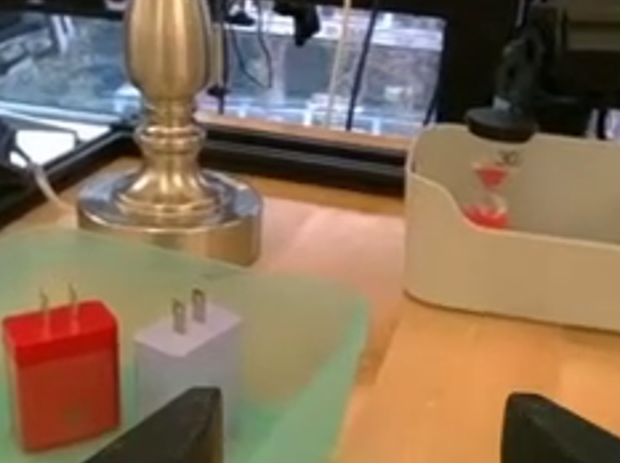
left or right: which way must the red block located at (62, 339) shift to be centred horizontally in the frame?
Right.
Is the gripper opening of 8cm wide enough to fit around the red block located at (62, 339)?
Yes.
